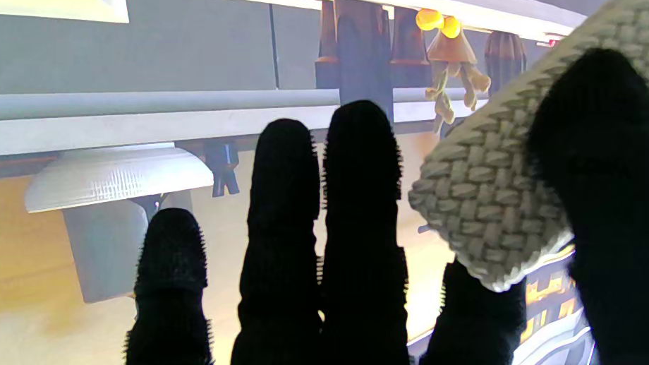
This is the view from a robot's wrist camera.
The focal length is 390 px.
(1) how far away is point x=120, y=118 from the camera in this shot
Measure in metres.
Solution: 0.345
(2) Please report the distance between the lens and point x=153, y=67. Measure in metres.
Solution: 0.357
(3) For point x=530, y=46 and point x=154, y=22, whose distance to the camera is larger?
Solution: point x=530, y=46
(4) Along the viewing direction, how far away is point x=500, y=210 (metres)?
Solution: 0.091
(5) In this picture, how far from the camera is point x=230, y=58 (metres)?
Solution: 0.397
